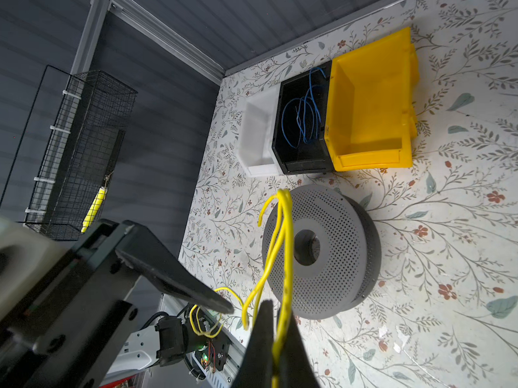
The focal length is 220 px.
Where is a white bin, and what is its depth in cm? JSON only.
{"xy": [259, 134], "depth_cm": 57.1}
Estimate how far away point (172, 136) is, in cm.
76.5
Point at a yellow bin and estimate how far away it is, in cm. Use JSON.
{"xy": [370, 100], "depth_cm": 40.3}
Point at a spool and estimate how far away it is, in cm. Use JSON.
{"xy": [330, 251], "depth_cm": 33.0}
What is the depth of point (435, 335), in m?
0.281
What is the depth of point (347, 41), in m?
0.469
